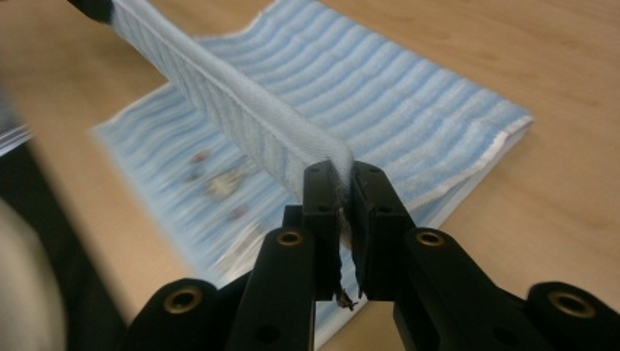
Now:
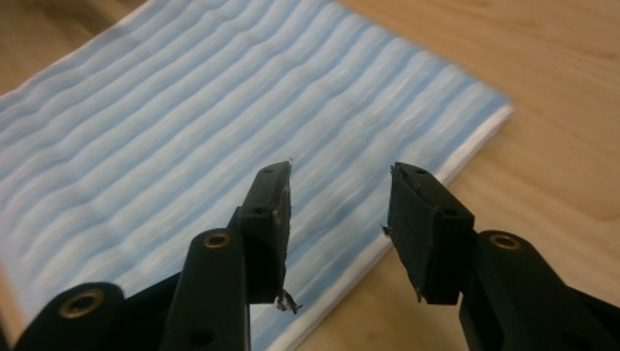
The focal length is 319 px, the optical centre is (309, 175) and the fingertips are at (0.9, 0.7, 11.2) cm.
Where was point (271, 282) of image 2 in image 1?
[331, 280]
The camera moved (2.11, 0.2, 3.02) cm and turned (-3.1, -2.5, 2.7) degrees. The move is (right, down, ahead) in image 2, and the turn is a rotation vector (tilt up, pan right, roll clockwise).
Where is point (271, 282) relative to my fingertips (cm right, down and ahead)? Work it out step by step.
Same point in image 1: (331, 280)
Lens distortion: small
With the camera's turn undone = (331, 280) rotated by (3.1, 2.5, -2.7) degrees = (349, 260)
Parallax in x = 349 - 271 = 78 px
Pixels from centre = 349 - 309 = 40 px
Depth = (focal length * move right - pixels from centre * move ahead) / parallax = (319 * 2.11 - 40 * 3.02) / 78 = (673.09 - 120.8) / 78 = 552.29 / 78 = 7.1 cm
Right of the camera = (x - centre x) * depth / focal length = (271 - 309) * 7.1 / 319 = -0.8 cm
Down from the camera = (y - centre y) * depth / focal length = (282 - 175) * 7.1 / 319 = 2.4 cm
From the fingertips = (right, down, depth) - fingertips = (-0.8, 2.4, 7.1) - (0.9, 0.7, 11.2) = (-1.7, 1.7, -4.1) cm
Is that point where the fingertips would close? maybe
